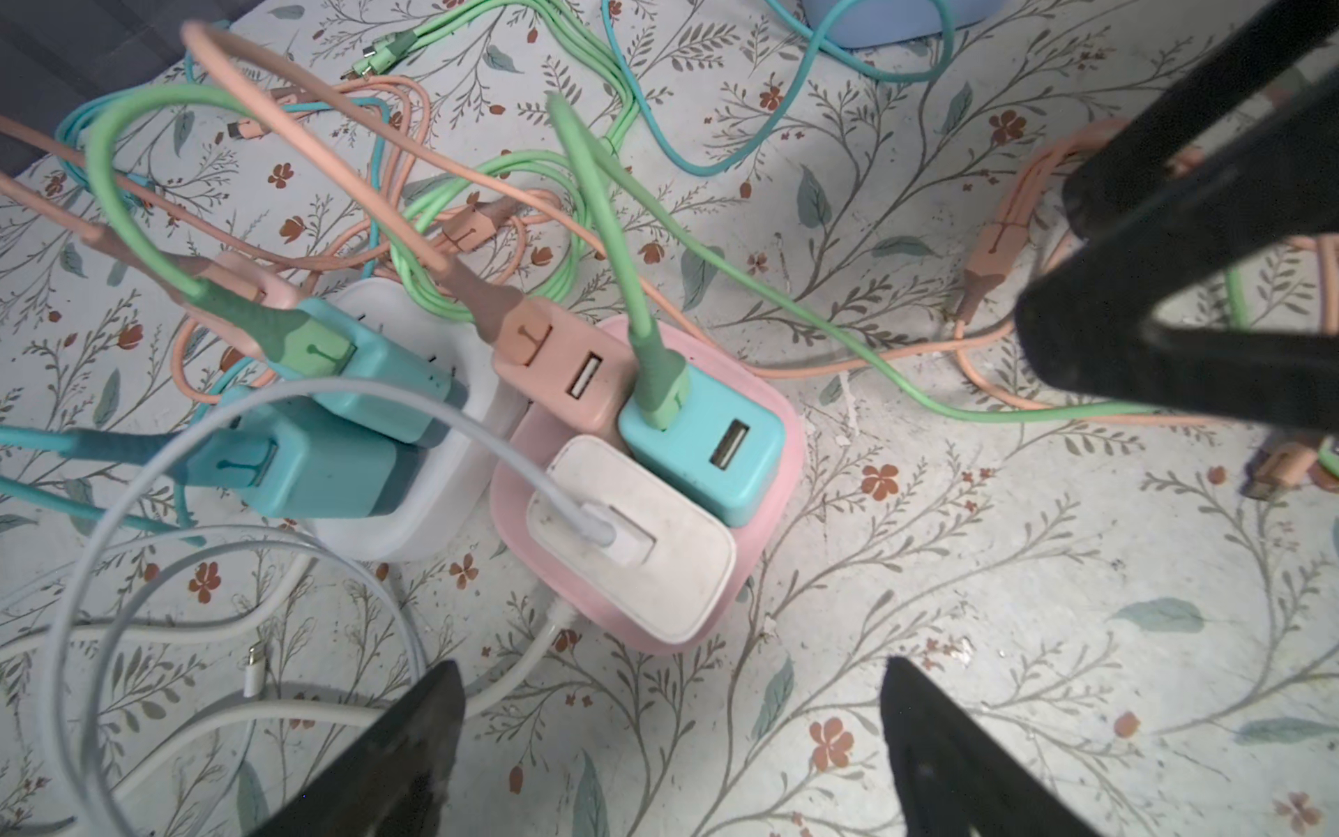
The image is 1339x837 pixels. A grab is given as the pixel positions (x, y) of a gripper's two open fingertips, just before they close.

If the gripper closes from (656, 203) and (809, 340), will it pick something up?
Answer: No

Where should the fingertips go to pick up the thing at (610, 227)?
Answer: [[567, 297], [688, 239]]

